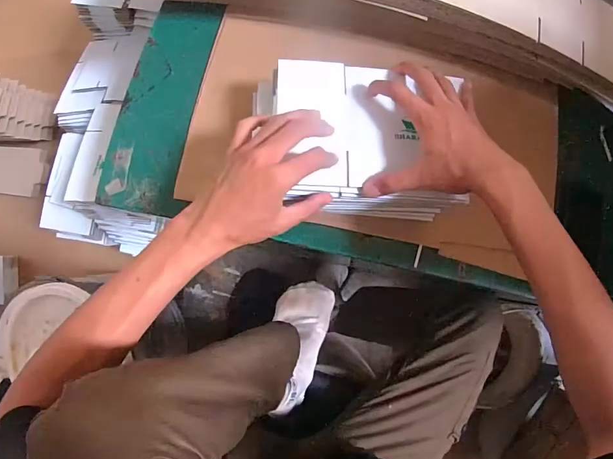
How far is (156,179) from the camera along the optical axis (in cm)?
49.1

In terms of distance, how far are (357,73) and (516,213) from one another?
234 mm

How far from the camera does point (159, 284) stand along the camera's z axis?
32.4cm

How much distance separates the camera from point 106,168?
19.52 inches

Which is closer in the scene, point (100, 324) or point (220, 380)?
point (100, 324)

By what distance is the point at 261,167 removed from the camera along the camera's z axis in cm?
34.3

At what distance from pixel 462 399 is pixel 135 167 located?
0.596m

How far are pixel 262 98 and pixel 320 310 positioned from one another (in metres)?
0.360

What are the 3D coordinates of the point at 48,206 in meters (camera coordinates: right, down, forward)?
(-0.579, -0.065, 0.761)

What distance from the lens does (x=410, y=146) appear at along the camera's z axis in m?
0.379

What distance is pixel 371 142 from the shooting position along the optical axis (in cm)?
41.0

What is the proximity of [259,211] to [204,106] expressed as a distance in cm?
22.9

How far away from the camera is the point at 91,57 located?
79.9 centimetres

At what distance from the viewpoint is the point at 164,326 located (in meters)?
0.869

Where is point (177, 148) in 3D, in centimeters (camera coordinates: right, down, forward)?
(-16.8, -10.7, 49.5)

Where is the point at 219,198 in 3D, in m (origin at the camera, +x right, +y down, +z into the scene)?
(-0.076, -0.028, 0.345)

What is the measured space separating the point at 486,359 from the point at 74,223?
856mm

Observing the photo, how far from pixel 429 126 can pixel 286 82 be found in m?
0.155

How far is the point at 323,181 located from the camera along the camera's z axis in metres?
0.398
